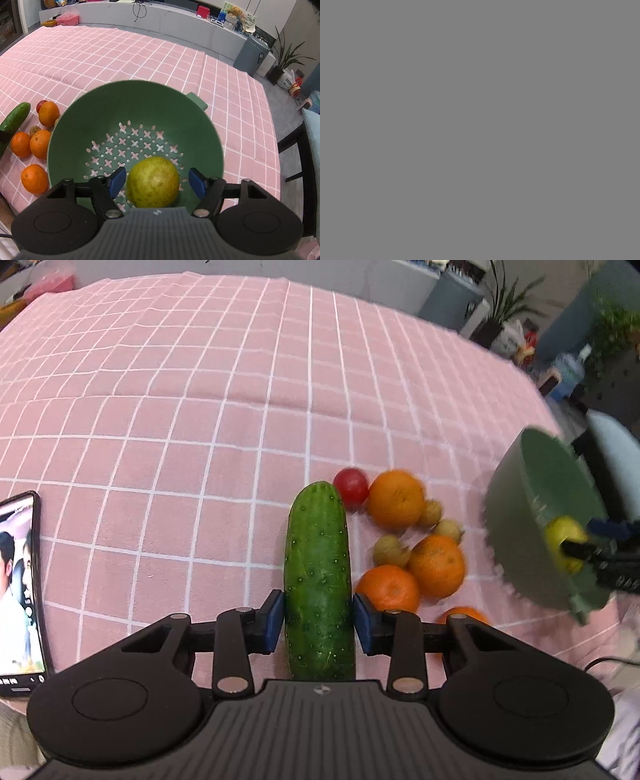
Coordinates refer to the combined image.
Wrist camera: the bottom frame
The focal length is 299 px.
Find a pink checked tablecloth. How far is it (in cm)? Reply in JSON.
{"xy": [180, 400], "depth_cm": 22.2}
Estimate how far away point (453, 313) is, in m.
1.091
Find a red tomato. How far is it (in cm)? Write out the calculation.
Position in the image: (351, 485)
Opposite edges: (344, 468), (364, 506)
Apparent span = sqrt((364 - 344)**2 + (506 - 468)**2) = 43 px
True span ~ 3.1 cm
Distance = focal length * true span / apparent span = 299 * 3.1 / 43 = 21.6 cm
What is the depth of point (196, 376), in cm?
23.7
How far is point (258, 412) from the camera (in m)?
0.238
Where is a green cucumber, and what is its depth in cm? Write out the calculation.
Position in the image: (319, 576)
Opposite edges: (283, 583), (350, 580)
Apparent span = sqrt((350 - 283)**2 + (583 - 580)**2) = 67 px
True span ~ 3.2 cm
Distance = focal length * true span / apparent span = 299 * 3.2 / 67 = 14.3 cm
